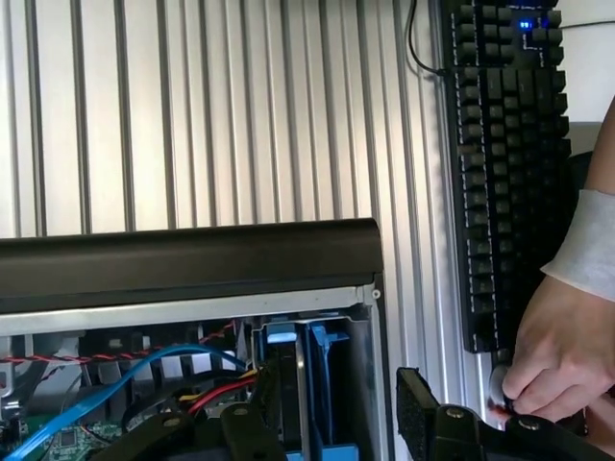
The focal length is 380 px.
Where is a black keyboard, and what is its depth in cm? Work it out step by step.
Location: (506, 105)
Edge pixels: (453, 176), (562, 168)
Apparent size = sqrt((562 - 453)**2 + (176 - 168)**2) = 109 px
Physical size ~ 11.0 cm
Distance = focal length * physical size / apparent size = 380 * 11.0 / 109 = 38.3 cm
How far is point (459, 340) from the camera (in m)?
0.40
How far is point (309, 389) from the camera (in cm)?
24.0
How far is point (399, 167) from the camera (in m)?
0.40
